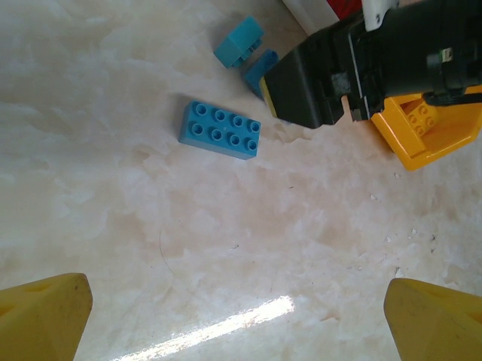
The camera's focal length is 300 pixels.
Input: fingertips to the small turquoise brick near [253, 75], full move in tool frame pls
A) right: 1 inch, then down: 2 inches, then forward: 8 inches
B) right: 1 inch, then up: 2 inches, then forward: 8 inches
Output: B
Input: fingertips to the small blue brick near [212, 128], full move in tool frame pls
A) left: 1 inch, then up: 0 inches, then forward: 6 inches
B) right: 1 inch, then up: 0 inches, then forward: 6 inches
Output: A
Input: What is the distance between the camera and the orange-yellow bin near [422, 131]?
A) 13 inches
B) 26 inches
C) 7 inches
D) 4 inches
Output: A
Input: What lateral offset do the fingertips have to make up to be aligned with the orange-yellow bin?
A) left: 8 inches
B) right: 8 inches
Output: B
